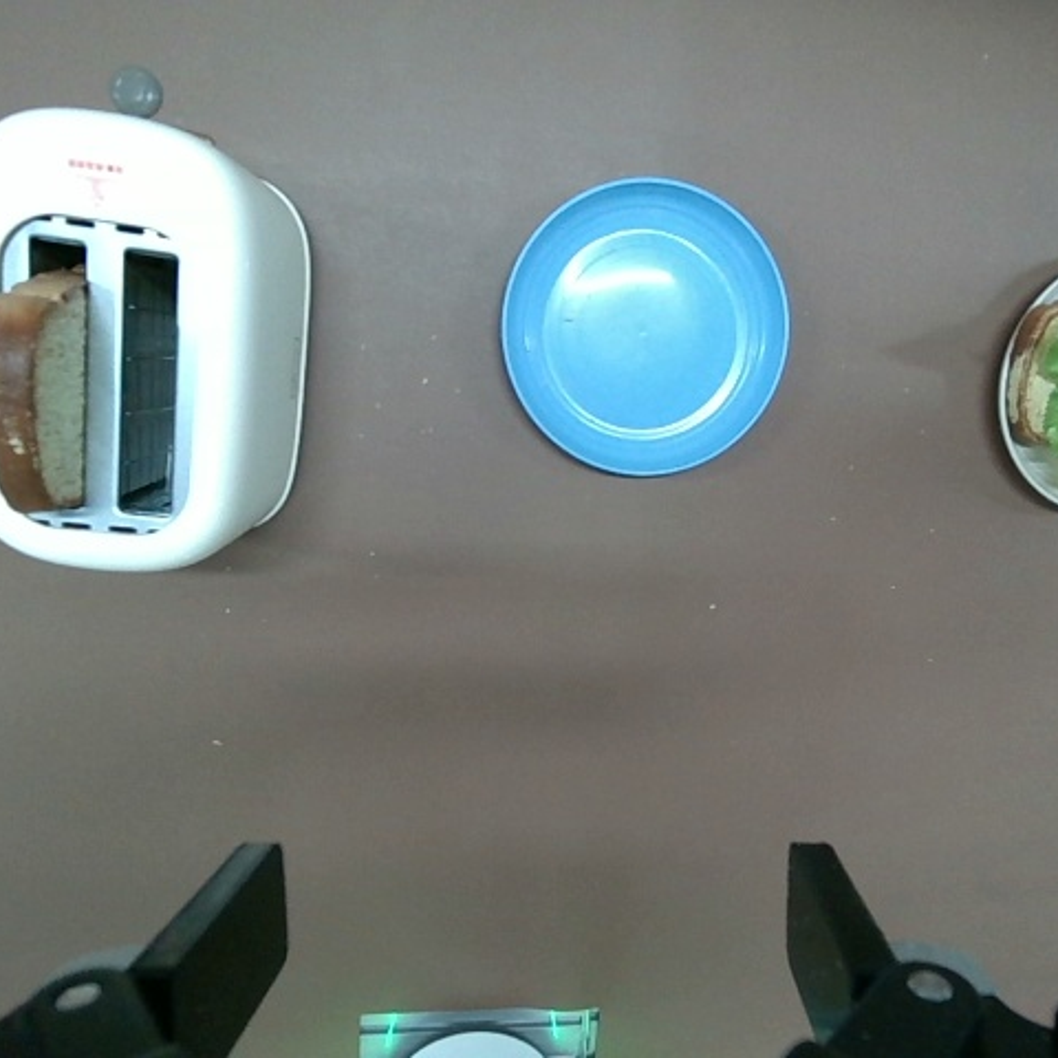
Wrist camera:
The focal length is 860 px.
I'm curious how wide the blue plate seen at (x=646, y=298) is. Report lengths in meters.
It measures about 0.198 meters.

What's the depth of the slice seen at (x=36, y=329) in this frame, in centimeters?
36.1 centimeters from the camera.

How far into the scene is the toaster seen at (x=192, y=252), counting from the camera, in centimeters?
About 40.9 centimeters.

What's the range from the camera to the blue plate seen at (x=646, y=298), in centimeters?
Looks like 59.4 centimeters.

